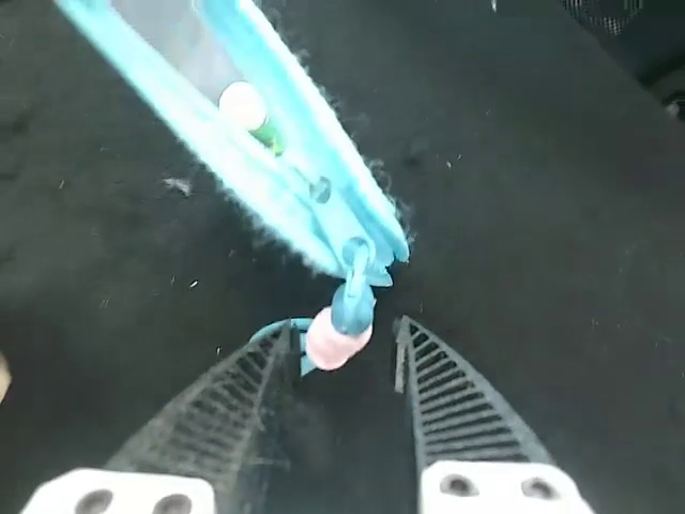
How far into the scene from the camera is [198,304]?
10.42 inches

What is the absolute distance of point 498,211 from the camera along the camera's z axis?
318mm

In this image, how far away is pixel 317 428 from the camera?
0.256m

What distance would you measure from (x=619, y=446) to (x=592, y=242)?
0.415ft

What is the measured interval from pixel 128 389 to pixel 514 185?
263 millimetres

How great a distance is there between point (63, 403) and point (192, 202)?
0.122 m

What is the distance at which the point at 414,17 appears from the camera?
35.3 centimetres

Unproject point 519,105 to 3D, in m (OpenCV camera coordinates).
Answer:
(0.130, -0.104, 0.346)

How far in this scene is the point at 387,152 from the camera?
1.035ft

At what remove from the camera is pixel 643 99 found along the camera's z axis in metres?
0.370

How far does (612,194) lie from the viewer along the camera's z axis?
339 mm

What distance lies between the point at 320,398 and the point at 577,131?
0.261 m

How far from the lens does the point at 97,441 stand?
23.4 cm

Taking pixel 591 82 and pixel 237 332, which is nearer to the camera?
pixel 237 332

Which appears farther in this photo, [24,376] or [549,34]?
[549,34]

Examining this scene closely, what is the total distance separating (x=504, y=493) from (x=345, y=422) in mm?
196

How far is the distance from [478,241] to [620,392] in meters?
0.125

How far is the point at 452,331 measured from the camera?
290 mm

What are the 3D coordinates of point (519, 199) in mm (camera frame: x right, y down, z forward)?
(122, -35, 324)

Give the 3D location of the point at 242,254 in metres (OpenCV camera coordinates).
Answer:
(-0.054, 0.001, 0.278)
